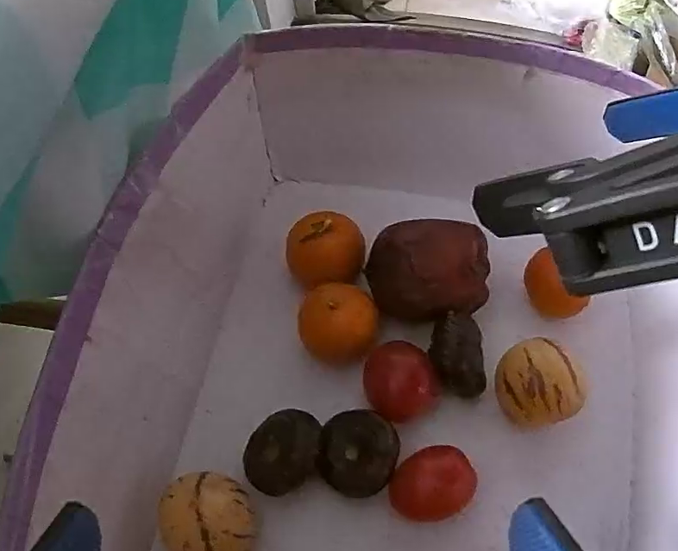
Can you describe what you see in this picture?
A pale bin with a purple rim holds assorted fruits and vegetables, including orange, red, dark and striped yellowish ones, with parts of a gripper visible at the edges.
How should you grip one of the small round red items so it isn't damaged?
Gently, with a light squeeze.
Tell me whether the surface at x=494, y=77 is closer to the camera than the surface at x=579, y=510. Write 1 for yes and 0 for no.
0
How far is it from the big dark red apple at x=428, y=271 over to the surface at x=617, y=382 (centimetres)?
That's roughly 12.6 centimetres.
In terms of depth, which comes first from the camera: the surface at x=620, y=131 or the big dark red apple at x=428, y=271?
The surface at x=620, y=131, I think.
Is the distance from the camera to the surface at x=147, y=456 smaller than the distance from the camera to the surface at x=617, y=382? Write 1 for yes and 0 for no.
1
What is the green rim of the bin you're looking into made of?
The rim is purple, not green; its material isn't clear.
